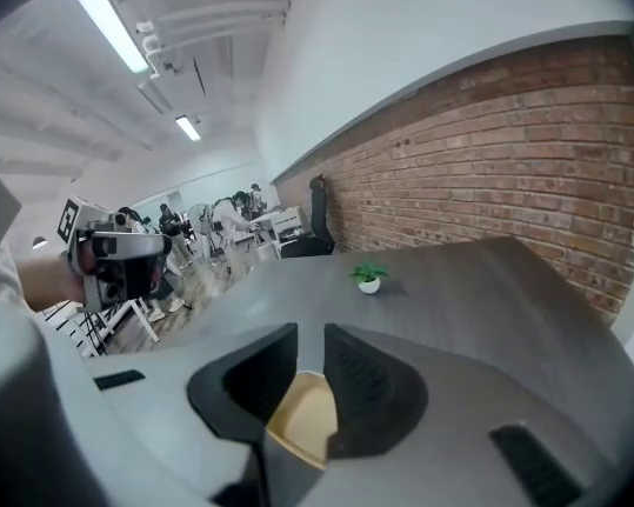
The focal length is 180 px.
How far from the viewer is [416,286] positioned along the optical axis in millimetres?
473

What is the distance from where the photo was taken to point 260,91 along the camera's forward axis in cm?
228.6

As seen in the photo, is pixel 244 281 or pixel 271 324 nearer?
pixel 271 324

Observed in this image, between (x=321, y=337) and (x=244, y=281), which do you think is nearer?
(x=321, y=337)

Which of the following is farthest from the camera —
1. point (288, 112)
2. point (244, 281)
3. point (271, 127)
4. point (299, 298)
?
point (271, 127)

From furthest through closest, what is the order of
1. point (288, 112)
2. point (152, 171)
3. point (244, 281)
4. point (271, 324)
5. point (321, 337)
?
point (152, 171) → point (288, 112) → point (244, 281) → point (271, 324) → point (321, 337)

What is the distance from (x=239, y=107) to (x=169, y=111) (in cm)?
150.2

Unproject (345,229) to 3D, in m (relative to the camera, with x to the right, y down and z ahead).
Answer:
(0.307, -0.253, 1.887)

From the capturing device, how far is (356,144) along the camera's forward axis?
1.164 m

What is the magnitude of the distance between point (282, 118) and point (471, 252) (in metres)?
2.432

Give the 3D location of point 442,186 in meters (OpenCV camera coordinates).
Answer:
(0.628, -0.321, 0.737)

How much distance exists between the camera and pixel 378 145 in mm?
997

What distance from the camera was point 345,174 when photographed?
4.866ft

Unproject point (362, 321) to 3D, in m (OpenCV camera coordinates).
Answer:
(0.113, 0.169, 0.419)

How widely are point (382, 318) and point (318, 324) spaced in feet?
0.537

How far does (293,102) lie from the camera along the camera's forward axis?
4.847 feet

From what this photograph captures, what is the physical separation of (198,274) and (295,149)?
3.160 metres

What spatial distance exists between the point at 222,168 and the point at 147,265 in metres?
4.702

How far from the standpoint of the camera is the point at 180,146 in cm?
313.6

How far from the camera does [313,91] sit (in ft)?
3.611

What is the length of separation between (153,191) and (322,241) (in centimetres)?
435.9

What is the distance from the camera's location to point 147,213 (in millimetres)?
3178
